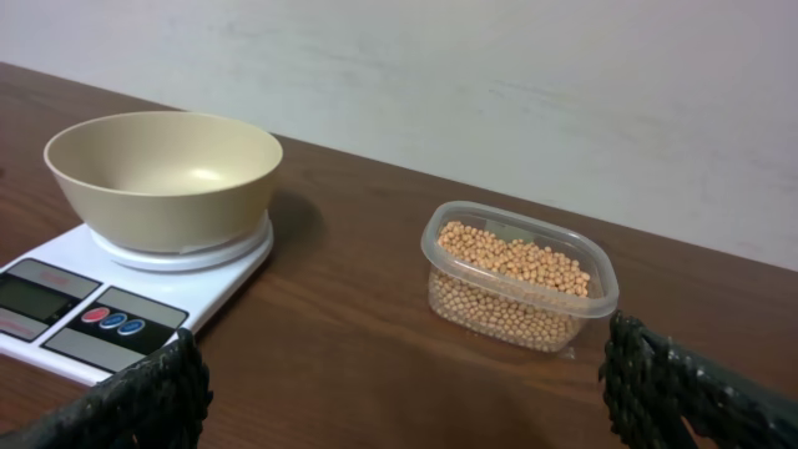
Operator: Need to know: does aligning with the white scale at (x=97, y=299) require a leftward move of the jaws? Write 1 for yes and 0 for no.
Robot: 1
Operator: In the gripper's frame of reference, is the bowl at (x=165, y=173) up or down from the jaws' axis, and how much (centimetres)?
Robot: down: 4.8cm
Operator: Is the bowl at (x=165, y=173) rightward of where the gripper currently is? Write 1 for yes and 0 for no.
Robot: 0
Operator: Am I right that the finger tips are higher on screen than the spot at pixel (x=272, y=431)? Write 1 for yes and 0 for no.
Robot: 1
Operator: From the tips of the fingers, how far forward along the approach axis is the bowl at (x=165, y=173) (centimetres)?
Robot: 30.1cm
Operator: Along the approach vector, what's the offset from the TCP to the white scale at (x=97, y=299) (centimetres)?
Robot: 16.3cm
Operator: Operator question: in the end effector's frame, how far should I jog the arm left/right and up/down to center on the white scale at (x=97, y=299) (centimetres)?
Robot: left: 21.2cm and down: 9.7cm
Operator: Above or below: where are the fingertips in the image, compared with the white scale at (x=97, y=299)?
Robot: below
